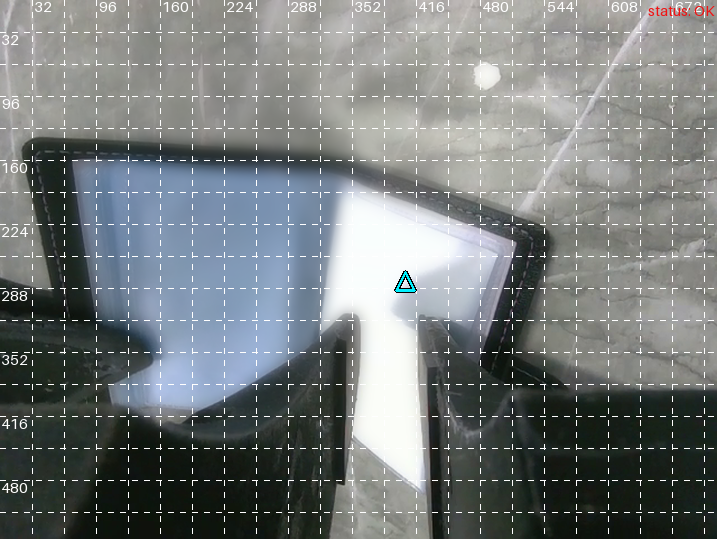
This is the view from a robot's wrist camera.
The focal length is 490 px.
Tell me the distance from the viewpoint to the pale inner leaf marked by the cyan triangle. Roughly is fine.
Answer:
Roughly 6 in.
